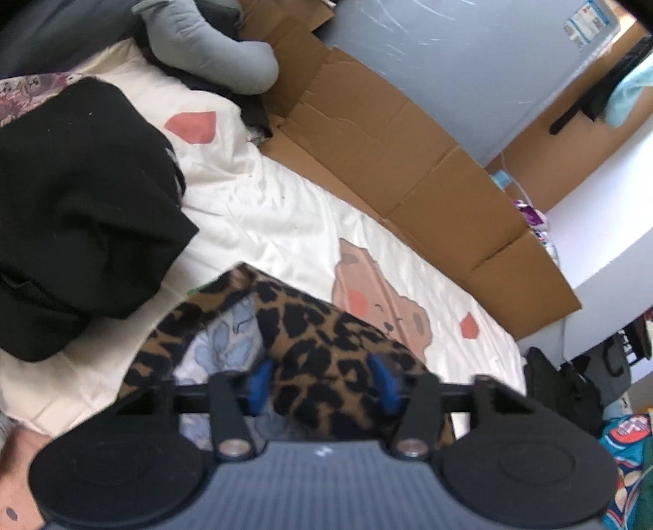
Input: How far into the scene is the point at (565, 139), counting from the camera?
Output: 53.4 cm
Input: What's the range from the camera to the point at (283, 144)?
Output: 51.9 cm
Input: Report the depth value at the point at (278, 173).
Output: 41.1 cm
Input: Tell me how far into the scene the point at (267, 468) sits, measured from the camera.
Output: 5.3 cm
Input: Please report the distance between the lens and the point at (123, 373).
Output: 17.5 cm
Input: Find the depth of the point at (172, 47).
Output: 26.9 cm
